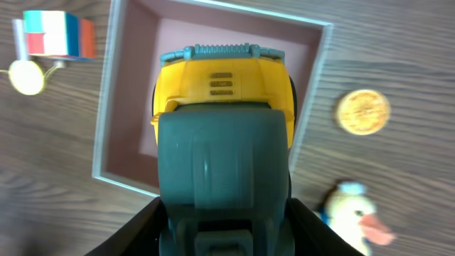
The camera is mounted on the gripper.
**For reaching the small gold round toy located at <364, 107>, does the colourful puzzle cube located at <59, 33> go up or down in the picture?
A) up B) down**
B

**right or left: where does the colourful puzzle cube located at <59, 33> have to go to get to the small gold round toy?
A) left B) right**
B

**Is the small gold round toy narrow enough to grasp if the fingers open to 0.04 m?
A) No B) Yes**
A

